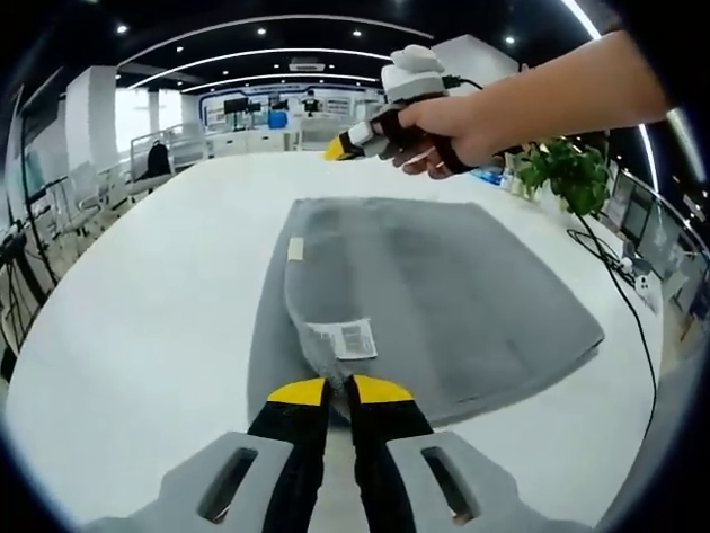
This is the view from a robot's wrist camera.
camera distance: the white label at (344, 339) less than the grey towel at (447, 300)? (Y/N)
Y.
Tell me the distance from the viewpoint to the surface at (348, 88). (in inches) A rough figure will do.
199 in.
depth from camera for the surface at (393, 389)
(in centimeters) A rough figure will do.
Roughly 9 cm.
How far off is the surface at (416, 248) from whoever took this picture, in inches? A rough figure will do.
That's 11 in.
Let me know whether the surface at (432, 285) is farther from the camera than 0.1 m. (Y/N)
Y.
